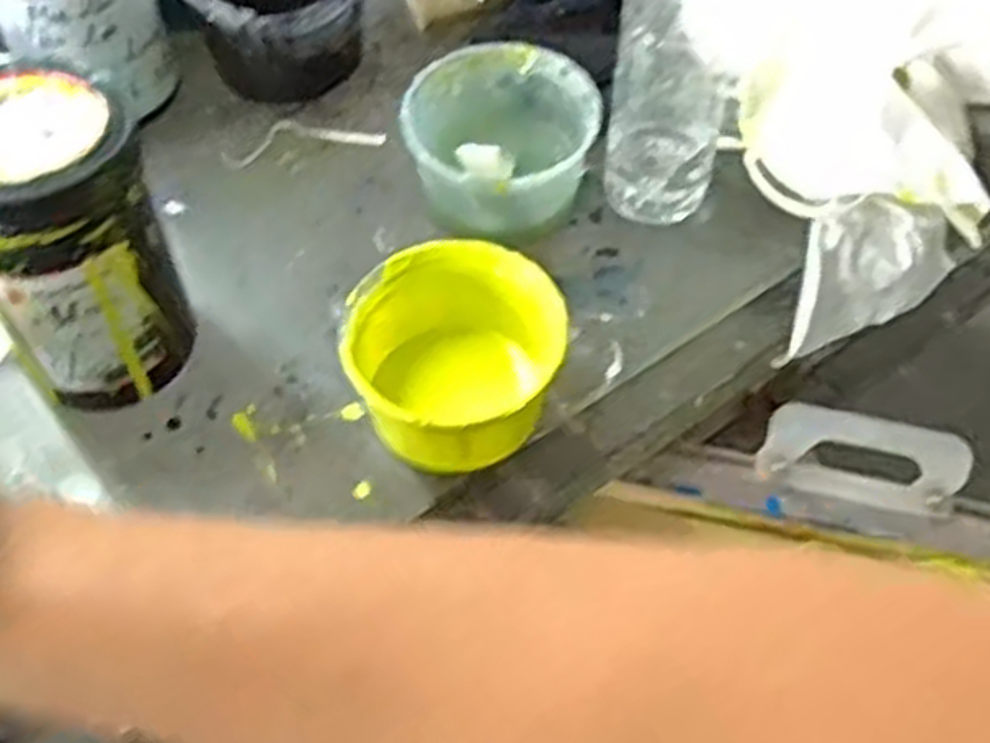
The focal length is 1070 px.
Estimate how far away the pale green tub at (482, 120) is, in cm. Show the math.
Endpoints: (398, 126), (602, 126)
Actual size ≈ 12.5 cm
Size in pixels = 602 - 398 = 204 px
Depth = focal length · actual size / size in pixels = 1070 · 12.5 / 204 = 65.6 cm
